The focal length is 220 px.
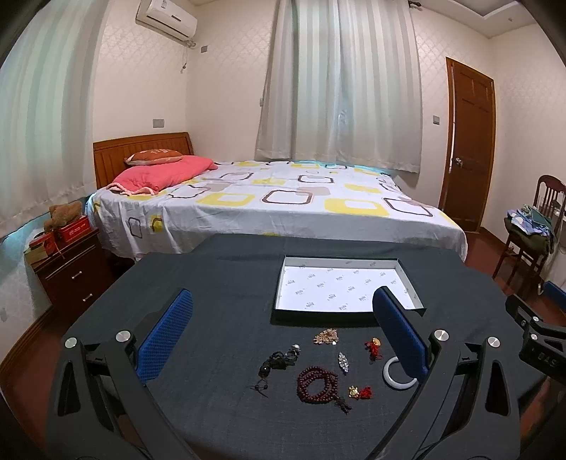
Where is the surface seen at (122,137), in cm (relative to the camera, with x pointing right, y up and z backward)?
(-128.0, 72.7, -128.1)

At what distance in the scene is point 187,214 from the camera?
86.6 centimetres

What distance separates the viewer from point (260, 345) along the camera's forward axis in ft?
1.151

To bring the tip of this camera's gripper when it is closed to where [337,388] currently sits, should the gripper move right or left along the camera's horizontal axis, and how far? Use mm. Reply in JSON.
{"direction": "right", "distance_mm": 85}

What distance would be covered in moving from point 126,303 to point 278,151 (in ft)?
6.242

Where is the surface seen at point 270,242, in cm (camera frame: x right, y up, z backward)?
(-4.5, -4.5, -74.0)

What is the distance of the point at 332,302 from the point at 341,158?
1.769 metres

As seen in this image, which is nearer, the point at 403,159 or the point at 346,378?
the point at 346,378

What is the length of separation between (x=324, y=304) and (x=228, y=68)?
2.375 metres

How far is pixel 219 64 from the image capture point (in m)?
1.772

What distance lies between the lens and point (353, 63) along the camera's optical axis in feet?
5.035

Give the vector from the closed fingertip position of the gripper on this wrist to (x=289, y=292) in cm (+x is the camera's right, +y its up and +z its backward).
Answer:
(1.4, -11.1, -35.6)

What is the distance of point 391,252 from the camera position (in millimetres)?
667

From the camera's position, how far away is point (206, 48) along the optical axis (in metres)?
1.692

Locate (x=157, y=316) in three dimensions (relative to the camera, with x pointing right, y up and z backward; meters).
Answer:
(-0.056, -0.039, -0.080)

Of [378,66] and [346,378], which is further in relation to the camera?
[378,66]

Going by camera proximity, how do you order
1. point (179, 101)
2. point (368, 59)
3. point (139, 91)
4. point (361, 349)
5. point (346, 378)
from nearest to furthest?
point (346, 378), point (361, 349), point (139, 91), point (368, 59), point (179, 101)

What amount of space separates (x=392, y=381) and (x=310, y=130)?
6.549 ft

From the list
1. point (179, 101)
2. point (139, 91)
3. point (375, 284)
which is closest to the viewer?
point (375, 284)

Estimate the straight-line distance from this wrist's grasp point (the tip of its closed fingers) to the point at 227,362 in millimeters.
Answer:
278

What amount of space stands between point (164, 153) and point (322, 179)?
3.754 ft

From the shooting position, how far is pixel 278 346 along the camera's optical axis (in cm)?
35.0

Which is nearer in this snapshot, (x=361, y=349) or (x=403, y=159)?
(x=361, y=349)

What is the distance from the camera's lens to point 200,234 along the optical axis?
2.802 ft

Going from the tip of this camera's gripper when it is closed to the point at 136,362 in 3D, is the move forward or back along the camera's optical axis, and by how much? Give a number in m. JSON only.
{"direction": "back", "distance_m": 0.075}

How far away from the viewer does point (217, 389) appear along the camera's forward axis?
0.260 metres

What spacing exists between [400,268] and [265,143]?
184.0 centimetres
